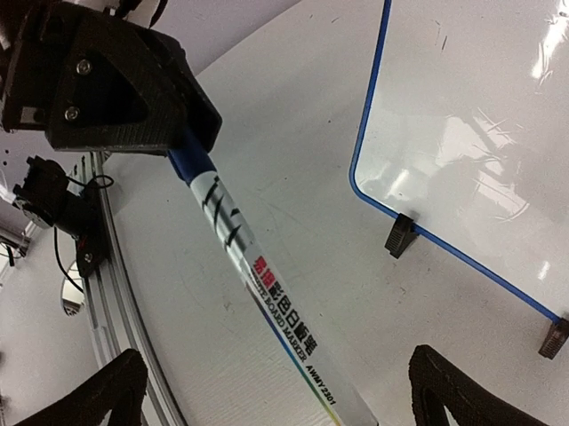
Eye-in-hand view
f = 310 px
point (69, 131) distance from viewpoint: 11 cm
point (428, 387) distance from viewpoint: 8 cm
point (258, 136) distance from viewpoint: 40 cm
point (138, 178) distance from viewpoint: 48 cm
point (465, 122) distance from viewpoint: 18 cm
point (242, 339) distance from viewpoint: 28 cm
